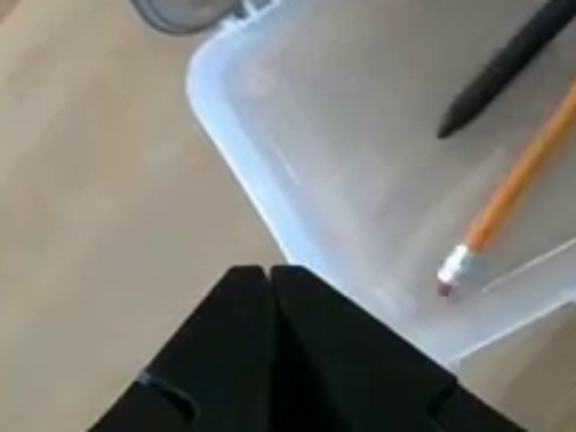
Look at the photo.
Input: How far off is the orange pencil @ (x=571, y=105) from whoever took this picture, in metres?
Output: approximately 0.322 metres
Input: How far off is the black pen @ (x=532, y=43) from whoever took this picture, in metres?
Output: approximately 0.320 metres
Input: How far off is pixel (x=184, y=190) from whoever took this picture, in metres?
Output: approximately 0.353 metres
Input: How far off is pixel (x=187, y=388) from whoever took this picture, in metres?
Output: approximately 0.074 metres
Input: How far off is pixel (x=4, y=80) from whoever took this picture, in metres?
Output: approximately 0.361 metres
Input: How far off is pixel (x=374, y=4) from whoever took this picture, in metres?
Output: approximately 0.330 metres
